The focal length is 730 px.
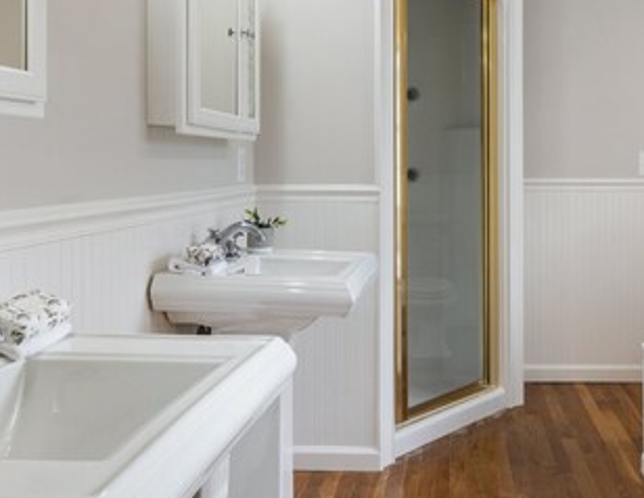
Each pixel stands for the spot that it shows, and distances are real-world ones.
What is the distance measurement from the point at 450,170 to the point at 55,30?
6.23ft

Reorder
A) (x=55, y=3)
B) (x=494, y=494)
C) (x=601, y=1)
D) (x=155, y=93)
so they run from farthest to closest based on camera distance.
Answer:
(x=601, y=1) > (x=494, y=494) > (x=155, y=93) > (x=55, y=3)

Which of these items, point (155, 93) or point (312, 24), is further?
point (312, 24)

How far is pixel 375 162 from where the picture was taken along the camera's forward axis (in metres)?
2.67

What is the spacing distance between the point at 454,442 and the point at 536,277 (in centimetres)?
105

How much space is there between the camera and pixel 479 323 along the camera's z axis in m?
3.27

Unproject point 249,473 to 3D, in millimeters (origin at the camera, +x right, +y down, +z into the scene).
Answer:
(-180, 598, 2133)

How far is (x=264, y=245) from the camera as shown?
2.41 meters

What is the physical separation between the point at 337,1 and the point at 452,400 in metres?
1.72

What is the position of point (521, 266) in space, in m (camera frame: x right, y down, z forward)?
(0.91, 0.08, 3.25)

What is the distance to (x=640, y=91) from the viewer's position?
11.2 ft

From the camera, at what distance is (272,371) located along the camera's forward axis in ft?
3.97

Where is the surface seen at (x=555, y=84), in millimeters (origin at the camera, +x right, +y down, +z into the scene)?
(1169, -822, 3484)

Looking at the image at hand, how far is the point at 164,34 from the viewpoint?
1.91m

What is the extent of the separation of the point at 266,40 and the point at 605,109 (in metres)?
1.80

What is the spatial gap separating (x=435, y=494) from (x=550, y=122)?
190cm

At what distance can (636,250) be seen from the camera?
3.52 metres

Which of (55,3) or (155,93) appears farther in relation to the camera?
(155,93)

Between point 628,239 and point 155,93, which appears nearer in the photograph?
point 155,93

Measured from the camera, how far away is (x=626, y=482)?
254 cm

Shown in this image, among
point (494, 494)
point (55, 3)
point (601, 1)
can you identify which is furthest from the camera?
point (601, 1)

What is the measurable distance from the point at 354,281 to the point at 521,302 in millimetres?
1537

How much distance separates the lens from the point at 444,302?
315cm
